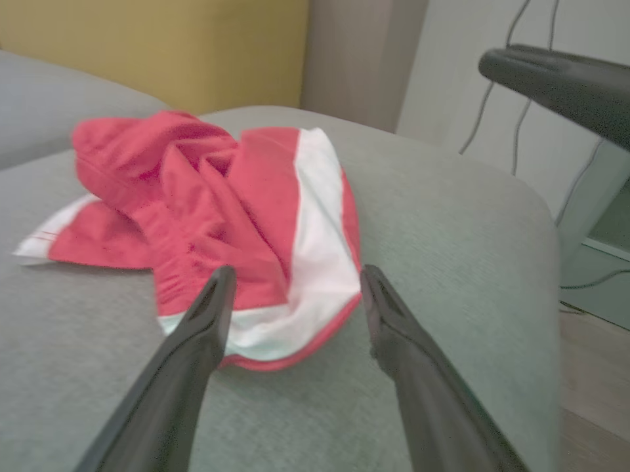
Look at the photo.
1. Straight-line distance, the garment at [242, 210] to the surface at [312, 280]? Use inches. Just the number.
1.9
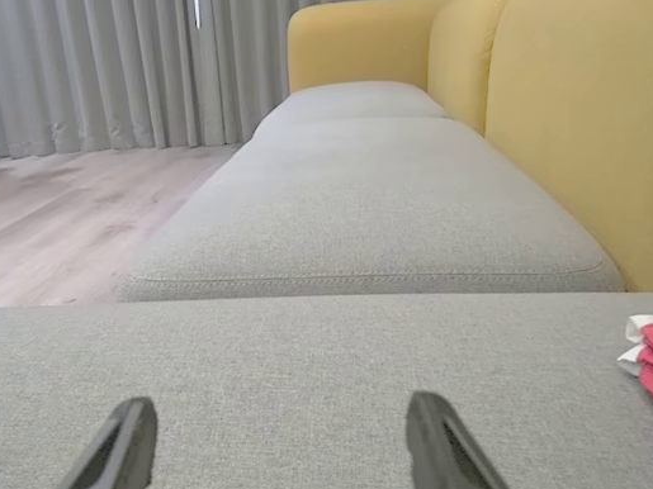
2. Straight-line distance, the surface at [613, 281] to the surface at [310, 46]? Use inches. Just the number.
94.6
